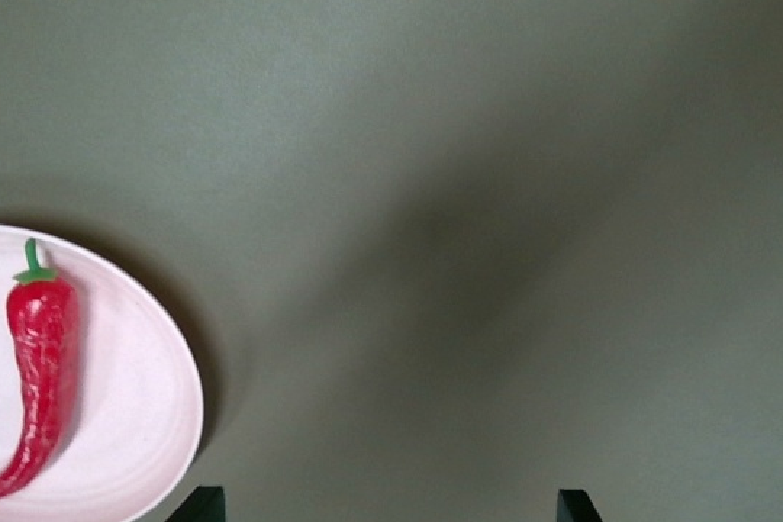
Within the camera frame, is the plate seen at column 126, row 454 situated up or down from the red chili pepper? down
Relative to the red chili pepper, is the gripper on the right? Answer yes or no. Yes
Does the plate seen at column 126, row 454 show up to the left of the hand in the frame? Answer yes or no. Yes
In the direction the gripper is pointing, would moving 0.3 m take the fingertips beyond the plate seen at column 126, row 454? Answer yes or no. Yes
